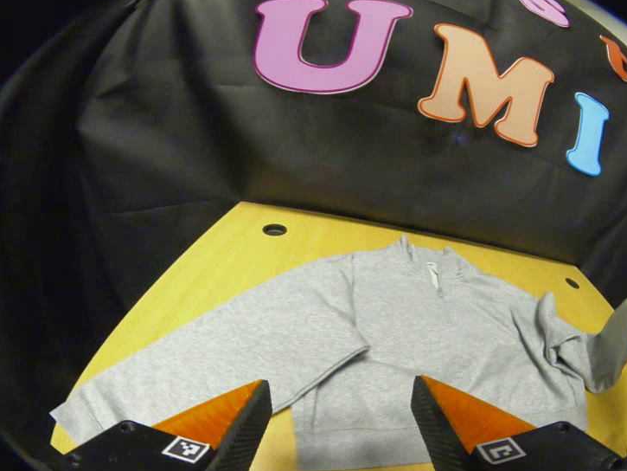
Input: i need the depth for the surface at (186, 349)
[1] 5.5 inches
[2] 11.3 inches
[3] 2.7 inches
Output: 2
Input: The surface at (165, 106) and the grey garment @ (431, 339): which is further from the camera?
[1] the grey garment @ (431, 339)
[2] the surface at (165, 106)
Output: 2
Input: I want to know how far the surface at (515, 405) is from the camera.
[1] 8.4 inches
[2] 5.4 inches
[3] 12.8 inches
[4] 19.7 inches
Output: 1
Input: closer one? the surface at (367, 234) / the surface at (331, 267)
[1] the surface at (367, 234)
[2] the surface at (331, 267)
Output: 2
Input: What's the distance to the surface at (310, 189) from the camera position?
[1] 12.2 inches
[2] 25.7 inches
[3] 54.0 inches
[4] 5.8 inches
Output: 2
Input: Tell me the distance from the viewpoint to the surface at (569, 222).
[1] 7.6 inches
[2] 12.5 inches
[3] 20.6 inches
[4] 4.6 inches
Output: 3
